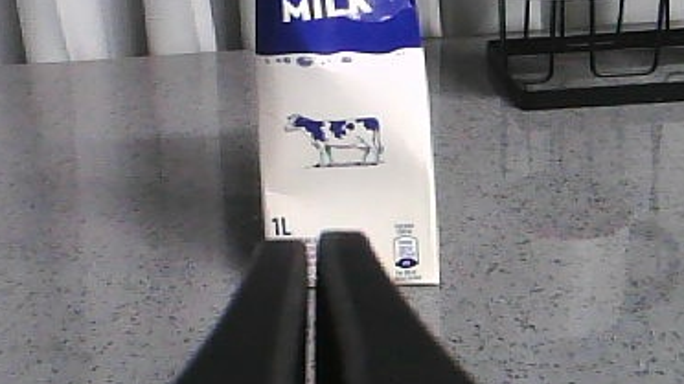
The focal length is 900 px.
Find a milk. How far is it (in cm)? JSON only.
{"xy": [337, 39], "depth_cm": 35.3}
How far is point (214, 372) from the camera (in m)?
0.08
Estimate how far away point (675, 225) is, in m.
0.43
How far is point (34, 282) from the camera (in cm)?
41.4
